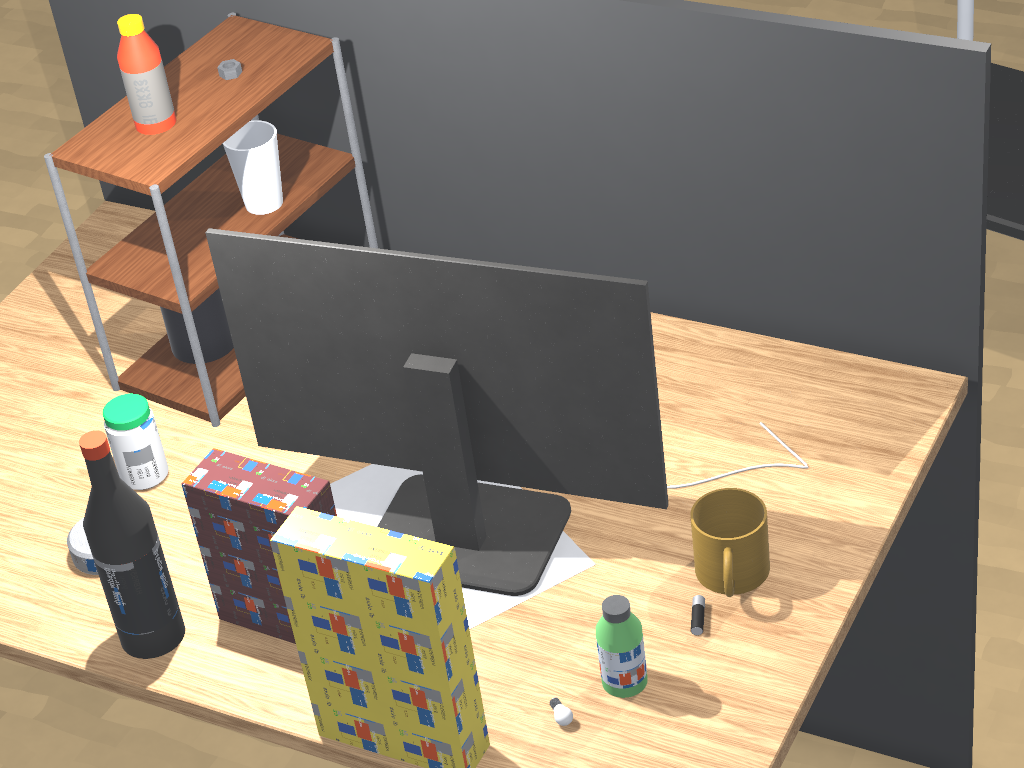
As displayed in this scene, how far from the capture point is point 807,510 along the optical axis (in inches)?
101.91

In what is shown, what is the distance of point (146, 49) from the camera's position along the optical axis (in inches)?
103.86

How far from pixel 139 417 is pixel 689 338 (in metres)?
0.72

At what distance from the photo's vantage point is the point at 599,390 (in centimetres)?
239.0

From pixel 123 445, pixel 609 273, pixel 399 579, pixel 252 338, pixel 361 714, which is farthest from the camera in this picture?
pixel 609 273

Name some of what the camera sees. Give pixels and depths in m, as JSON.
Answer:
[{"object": "battery", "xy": [697, 615], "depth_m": 2.456}, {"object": "bottle", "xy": [621, 649], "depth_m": 2.345}]

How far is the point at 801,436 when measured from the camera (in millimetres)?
2691

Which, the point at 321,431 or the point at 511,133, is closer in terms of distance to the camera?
the point at 321,431

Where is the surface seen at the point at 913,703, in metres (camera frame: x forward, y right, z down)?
(3.181, 0.582, 0.463)

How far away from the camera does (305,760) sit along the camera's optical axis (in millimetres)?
3404

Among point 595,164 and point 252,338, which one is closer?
point 252,338

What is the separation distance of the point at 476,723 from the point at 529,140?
0.86m

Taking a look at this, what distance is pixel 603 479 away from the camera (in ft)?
8.12

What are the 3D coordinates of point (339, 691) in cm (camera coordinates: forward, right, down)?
(232.8, -18.3, 32.6)

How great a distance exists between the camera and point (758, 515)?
8.215 ft

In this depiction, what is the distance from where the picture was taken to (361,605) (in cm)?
221.5

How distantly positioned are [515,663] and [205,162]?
1039mm

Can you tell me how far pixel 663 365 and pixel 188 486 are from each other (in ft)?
2.29
